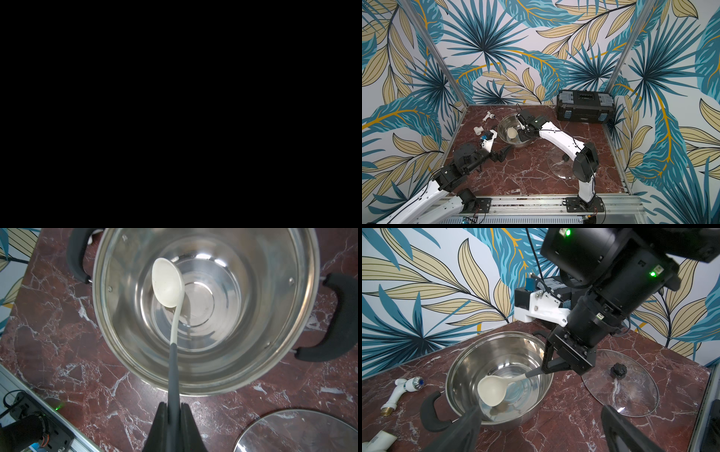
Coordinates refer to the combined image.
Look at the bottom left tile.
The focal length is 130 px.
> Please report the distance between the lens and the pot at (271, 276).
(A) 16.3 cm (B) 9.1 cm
A
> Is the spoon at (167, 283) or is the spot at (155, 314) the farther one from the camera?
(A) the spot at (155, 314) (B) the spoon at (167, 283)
A
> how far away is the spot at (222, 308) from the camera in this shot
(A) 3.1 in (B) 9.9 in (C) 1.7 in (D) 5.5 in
B
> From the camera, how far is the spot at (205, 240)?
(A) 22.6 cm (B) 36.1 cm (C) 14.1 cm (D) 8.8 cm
A
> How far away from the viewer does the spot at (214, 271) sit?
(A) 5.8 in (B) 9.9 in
B
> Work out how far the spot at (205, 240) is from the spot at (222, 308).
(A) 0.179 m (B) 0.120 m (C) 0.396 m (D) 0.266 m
B
